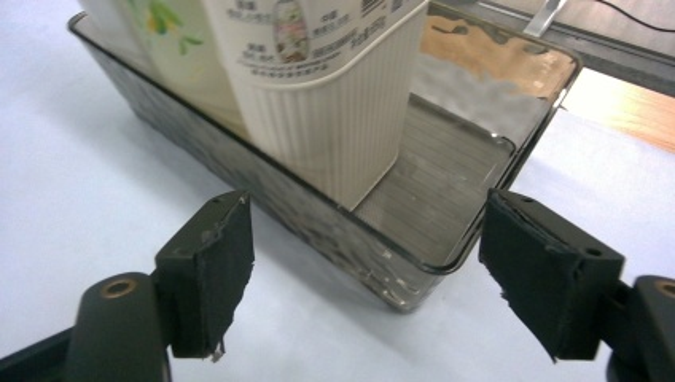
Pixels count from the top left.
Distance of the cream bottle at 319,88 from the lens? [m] 0.118 m
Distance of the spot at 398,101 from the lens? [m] 0.181 m
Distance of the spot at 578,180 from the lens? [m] 0.231 m
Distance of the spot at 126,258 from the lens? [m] 0.210 m
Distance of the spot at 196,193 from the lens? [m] 0.232 m
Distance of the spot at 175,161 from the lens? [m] 0.247 m
